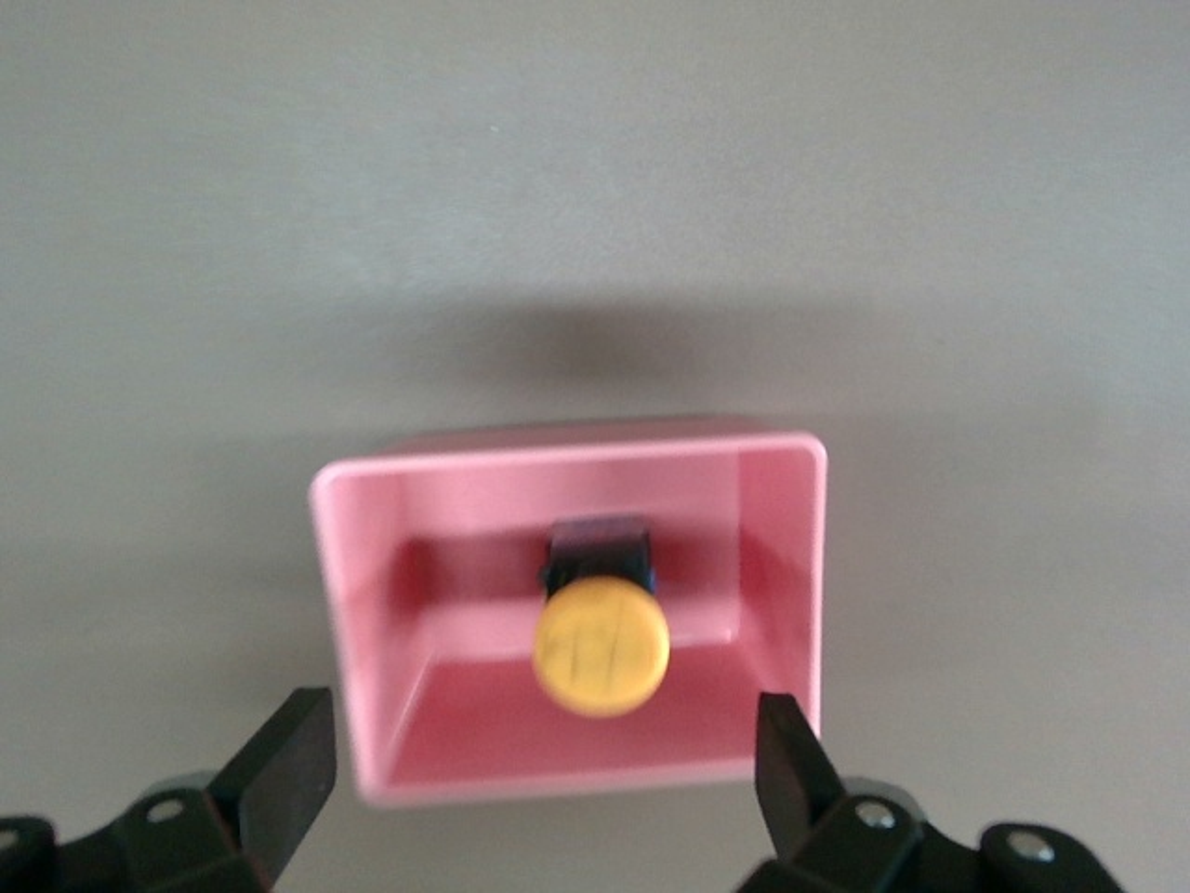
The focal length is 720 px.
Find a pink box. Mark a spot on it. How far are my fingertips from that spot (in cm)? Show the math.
Where the fingertips would meet: at (552, 711), depth: about 16.4 cm
Pink box: at (432, 531), depth: about 27.5 cm
Ahead = object depth - fingertip depth = 27.5 - 16.4 = 11.1 cm
Right of the fingertips: about -5.3 cm
Down from the fingertips: about -2.9 cm
Total distance = sqrt(ahead^2 + right^2 + down^2) = sqrt(11.1^2 + (-5.3)^2 + (-2.9)^2) = 12.6 cm
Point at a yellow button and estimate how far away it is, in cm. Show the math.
Location: (601, 650)
Opposite edges: (601, 577), (601, 715)
Size in the image = 715 - 577 = 138 px
Real size: about 3.9 cm
Distance from the camera = focal length * real size / size in the image = 720 * 3.9 / 138 = 20.3 cm
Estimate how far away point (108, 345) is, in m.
0.255
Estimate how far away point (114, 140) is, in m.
0.241
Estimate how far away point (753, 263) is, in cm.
26.2
